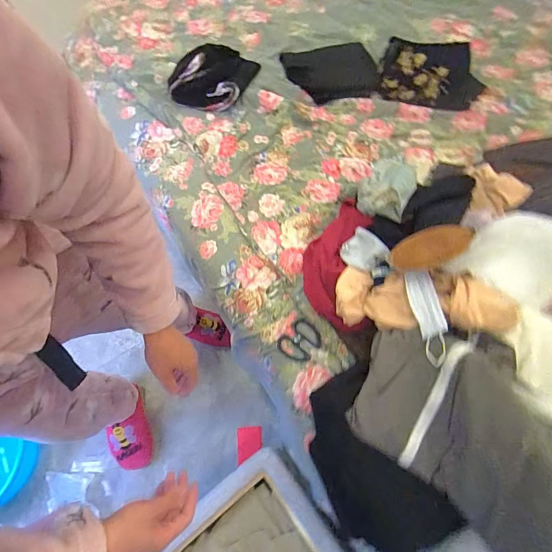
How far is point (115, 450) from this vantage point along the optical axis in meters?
0.965

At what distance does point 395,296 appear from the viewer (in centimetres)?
59.4

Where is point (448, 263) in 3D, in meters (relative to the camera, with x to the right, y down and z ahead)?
(0.277, -0.021, 0.533)

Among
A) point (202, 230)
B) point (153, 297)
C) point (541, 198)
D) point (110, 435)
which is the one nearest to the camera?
point (153, 297)

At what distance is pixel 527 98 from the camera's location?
1081 millimetres

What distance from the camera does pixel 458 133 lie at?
38.86 inches

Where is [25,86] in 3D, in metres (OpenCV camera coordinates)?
(-0.139, -0.105, 0.184)

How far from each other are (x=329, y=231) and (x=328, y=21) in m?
0.917

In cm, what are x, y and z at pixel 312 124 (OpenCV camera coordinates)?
(10.6, -43.9, 96.5)

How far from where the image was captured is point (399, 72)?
1010 millimetres

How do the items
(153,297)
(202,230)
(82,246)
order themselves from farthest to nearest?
(202,230) → (153,297) → (82,246)

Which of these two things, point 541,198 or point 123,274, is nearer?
point 123,274

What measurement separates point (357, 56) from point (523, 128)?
570 mm

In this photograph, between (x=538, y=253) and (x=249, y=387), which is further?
(x=249, y=387)

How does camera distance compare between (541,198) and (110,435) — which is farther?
(110,435)

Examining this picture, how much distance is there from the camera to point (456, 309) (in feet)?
1.707

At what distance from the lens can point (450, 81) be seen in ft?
3.232

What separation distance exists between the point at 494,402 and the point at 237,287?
1.748ft

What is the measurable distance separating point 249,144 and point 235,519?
3.105 feet

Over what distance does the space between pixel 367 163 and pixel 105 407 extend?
3.058 feet

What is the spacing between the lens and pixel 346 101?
3.366 feet

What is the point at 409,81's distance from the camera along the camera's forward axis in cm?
100.8

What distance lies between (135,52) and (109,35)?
0.173 m
